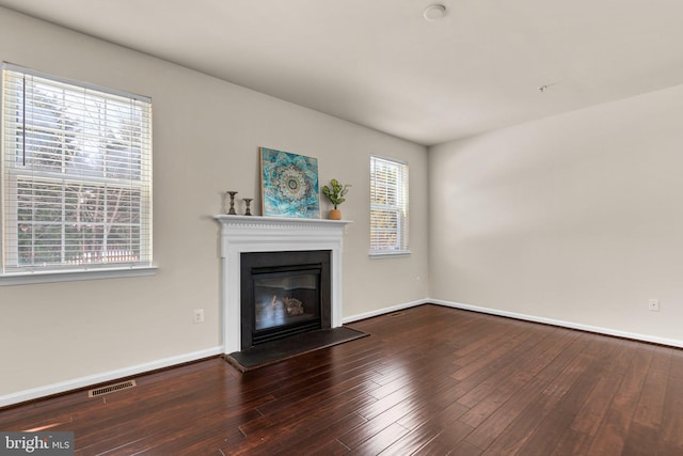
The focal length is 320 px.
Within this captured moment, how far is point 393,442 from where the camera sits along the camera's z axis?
1715mm

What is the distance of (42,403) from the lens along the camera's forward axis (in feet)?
6.95

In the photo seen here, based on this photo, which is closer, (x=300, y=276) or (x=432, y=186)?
(x=300, y=276)

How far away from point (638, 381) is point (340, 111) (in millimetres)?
3742

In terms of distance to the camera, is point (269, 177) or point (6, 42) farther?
point (269, 177)

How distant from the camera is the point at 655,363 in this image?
2770mm

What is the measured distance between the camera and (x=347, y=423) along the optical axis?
1.88 metres

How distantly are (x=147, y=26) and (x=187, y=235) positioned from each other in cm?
162

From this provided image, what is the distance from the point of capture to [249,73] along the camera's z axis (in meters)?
2.93

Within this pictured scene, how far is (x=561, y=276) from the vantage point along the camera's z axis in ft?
12.8

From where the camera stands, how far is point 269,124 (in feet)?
11.1

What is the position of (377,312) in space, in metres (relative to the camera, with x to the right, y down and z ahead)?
(0.50, 1.18, 4.42)

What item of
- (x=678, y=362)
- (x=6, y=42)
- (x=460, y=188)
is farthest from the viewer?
(x=460, y=188)

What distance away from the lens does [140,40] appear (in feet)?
8.00

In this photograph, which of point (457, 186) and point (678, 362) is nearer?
point (678, 362)

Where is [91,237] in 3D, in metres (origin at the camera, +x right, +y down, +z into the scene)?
(-1.91, 0.07, 2.40)

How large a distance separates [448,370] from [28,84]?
12.4ft

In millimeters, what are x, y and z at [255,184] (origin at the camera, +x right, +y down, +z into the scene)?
(-893, -455, 3279)

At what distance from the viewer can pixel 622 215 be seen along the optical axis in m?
3.47

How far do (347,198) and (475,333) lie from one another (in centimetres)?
223

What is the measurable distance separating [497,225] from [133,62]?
14.9 ft

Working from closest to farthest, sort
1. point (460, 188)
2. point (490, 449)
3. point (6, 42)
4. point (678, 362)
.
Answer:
point (490, 449) → point (6, 42) → point (678, 362) → point (460, 188)

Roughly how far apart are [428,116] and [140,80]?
310 cm
